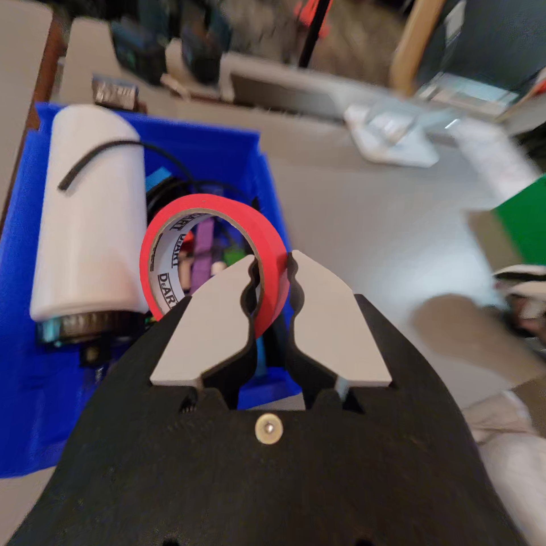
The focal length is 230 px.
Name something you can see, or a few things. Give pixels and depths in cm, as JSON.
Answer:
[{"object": "blue bin", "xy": [206, 144], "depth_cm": 27.2}, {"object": "white cylinder", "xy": [88, 206], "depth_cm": 17.1}, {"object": "green box", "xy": [529, 224], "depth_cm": 50.9}]

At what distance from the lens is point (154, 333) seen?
0.256 feet

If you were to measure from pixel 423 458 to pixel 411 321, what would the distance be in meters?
0.372

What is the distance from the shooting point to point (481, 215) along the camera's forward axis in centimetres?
54.4

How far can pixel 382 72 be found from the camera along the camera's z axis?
246.8 centimetres

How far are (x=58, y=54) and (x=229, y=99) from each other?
0.275 meters

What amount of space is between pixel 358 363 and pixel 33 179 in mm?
267

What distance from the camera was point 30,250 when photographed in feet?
0.560

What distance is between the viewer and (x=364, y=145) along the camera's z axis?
0.513 meters

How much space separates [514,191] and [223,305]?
0.924m

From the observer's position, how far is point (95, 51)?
0.394 meters

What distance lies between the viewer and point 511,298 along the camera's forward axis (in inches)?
16.34

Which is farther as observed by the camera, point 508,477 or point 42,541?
point 508,477

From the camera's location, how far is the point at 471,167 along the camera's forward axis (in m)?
0.627

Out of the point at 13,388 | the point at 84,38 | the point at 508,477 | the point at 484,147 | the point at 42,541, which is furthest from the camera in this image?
the point at 484,147

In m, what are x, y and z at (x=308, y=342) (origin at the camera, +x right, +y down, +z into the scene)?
(0.012, 0.022, 0.074)

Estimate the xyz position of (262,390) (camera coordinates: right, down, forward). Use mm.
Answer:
(-10, 110, 215)

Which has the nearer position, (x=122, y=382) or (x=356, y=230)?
(x=122, y=382)
